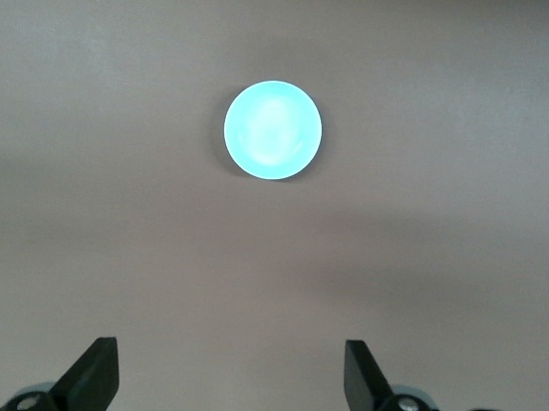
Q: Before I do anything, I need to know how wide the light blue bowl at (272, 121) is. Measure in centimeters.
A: Close to 12.1 centimeters.
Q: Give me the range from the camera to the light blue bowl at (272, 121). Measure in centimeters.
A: 50.7 centimeters.
